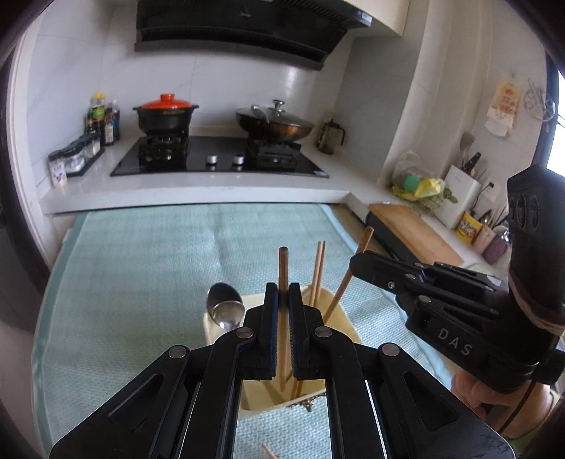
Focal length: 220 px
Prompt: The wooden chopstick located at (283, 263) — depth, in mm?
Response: approx. 140 mm

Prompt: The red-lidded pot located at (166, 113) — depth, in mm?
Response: approx. 569 mm

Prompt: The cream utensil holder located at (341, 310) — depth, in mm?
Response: approx. 252 mm

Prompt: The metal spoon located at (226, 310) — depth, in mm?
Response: approx. 209 mm

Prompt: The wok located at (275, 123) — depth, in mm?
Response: approx. 676 mm

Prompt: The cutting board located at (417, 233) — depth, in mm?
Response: approx. 567 mm

